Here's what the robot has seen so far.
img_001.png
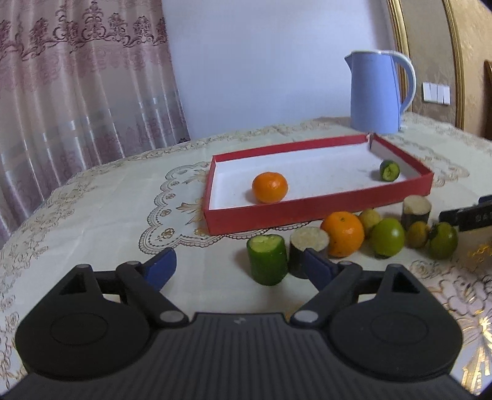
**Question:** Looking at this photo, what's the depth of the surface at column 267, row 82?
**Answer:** about 1122 mm

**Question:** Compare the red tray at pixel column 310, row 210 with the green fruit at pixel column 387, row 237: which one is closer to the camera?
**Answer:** the green fruit

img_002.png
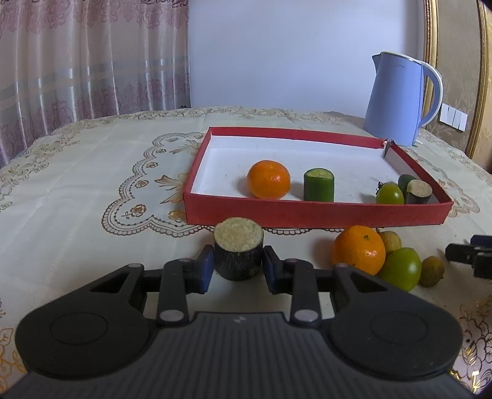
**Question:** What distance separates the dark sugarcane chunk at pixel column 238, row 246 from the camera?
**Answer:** about 137 mm

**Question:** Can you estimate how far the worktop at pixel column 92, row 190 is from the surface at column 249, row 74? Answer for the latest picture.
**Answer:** about 1083 mm

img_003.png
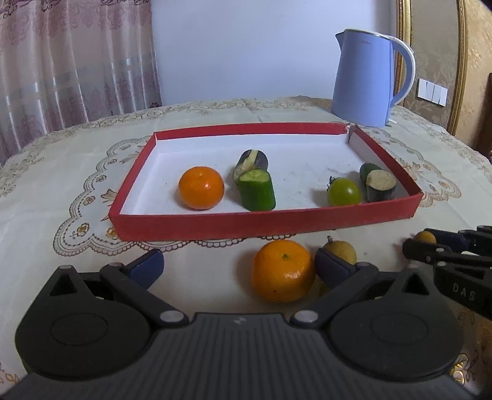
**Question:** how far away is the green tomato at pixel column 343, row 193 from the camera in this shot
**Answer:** about 208 mm

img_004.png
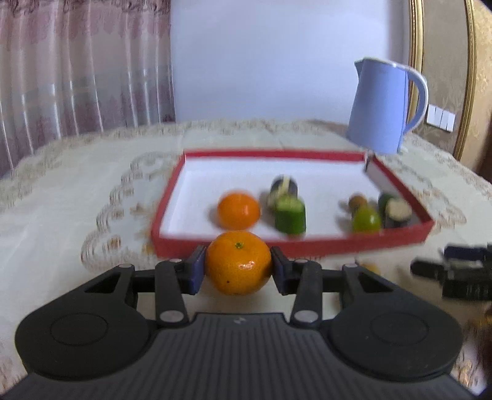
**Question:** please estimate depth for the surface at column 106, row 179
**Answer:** about 336 mm

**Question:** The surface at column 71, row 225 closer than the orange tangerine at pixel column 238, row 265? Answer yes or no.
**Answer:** no

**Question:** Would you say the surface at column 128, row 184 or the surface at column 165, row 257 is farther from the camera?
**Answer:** the surface at column 128, row 184

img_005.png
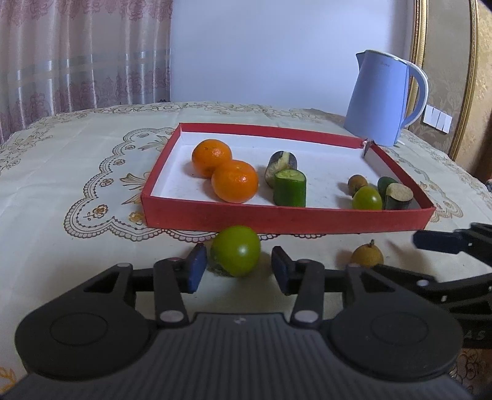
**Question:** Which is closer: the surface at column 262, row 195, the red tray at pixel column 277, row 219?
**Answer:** the red tray at pixel column 277, row 219

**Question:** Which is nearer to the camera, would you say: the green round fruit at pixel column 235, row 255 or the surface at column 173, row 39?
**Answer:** the green round fruit at pixel column 235, row 255

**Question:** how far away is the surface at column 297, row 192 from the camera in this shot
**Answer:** about 213 mm

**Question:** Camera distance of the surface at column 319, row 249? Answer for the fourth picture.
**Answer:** about 200 mm

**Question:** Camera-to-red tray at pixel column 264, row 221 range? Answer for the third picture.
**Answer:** about 184 mm

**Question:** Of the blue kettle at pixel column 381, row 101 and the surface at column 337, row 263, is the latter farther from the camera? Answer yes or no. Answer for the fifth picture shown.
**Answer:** no

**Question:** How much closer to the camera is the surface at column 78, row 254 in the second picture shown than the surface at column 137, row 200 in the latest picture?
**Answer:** 54 mm

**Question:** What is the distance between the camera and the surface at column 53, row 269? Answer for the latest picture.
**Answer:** about 132 mm

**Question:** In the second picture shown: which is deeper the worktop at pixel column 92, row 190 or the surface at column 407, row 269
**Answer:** the worktop at pixel column 92, row 190

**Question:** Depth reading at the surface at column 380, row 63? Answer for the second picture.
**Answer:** about 430 mm

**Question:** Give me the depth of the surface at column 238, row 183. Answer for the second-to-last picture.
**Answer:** about 323 mm

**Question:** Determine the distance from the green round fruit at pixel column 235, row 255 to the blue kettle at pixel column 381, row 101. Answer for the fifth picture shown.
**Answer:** about 521 mm

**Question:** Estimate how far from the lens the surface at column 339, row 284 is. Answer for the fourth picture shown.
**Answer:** about 92 mm

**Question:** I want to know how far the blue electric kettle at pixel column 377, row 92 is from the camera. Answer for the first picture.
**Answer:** about 480 mm

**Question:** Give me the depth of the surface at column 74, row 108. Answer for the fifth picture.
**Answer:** about 731 mm

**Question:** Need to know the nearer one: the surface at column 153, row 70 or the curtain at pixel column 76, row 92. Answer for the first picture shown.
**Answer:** the curtain at pixel column 76, row 92

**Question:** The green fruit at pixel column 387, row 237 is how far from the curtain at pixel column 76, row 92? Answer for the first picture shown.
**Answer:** about 1095 mm

